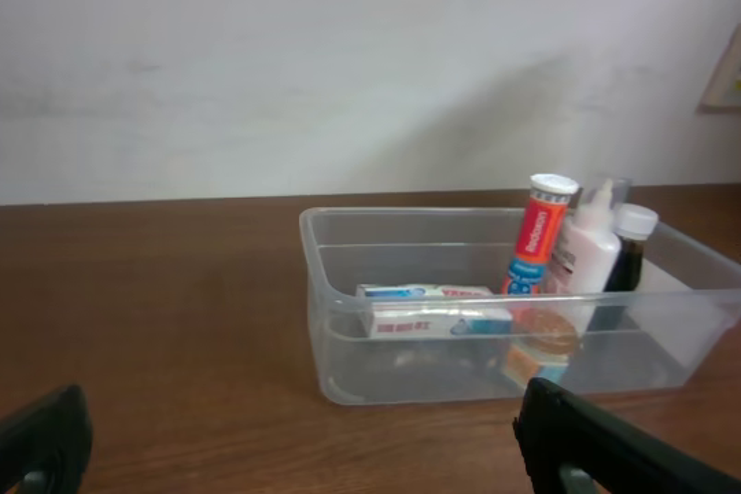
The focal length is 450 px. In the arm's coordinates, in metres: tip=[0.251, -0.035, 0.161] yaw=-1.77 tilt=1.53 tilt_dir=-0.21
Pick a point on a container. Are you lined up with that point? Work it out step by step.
Container: pixel (369, 246)
Where the gripper would land if it went straight down: below the image
Gap right in the image ≈ 0.062 m
Gap up in the image ≈ 0.271 m
Image right, in the arm's axes = (cos(yaw), sin(yaw)) = (cos(-1.77), sin(-1.77)) = (-0.198, -0.980)
Image up, in the arm's axes = (-sin(yaw), cos(yaw)) = (0.980, -0.198)
Move = gap right × image right + gap up × image up = 0.062 × (-0.198, -0.980) + 0.271 × (0.980, -0.198) = (0.253, -0.114) m
Target = tip + move = (0.251, -0.035) + (0.253, -0.114) = (0.504, -0.149) m
Distance to move = √(0.253² + (-0.114)²) = 0.277 m
Lined up (within 0.02 m)? 0.277 ≥ 0.02, so no
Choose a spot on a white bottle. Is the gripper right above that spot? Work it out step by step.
White bottle: pixel (589, 244)
Where the gripper would land if it went straight down: below the image
Gap right in the image ≈ 0.231 m
Gap up in the image ≈ 0.242 m
Image right, in the arm's axes = (cos(yaw), sin(yaw)) = (cos(-1.77), sin(-1.77)) = (-0.198, -0.980)
Image up, in the arm's axes = (-sin(yaw), cos(yaw)) = (0.980, -0.198)
Move = gap right × image right + gap up × image up = 0.231 × (-0.198, -0.980) + 0.242 × (0.980, -0.198) = (0.191, -0.274) m
Target = tip + move = (0.251, -0.035) + (0.191, -0.274) = (0.442, -0.309) m
Distance to move = √(0.191² + (-0.274)²) = 0.334 m
Lined up (within 0.02 m)? 0.334 ≥ 0.02, so no
